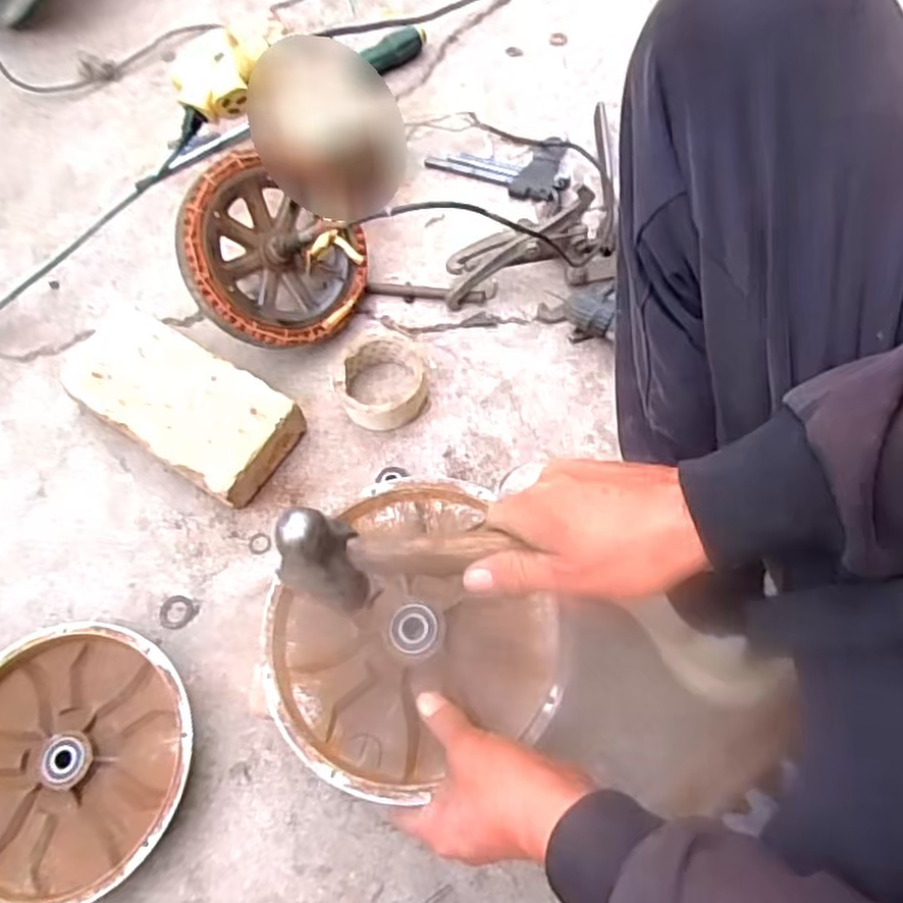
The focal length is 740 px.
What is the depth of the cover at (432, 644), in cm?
51.4
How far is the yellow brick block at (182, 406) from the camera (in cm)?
74.9
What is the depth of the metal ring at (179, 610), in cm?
68.5
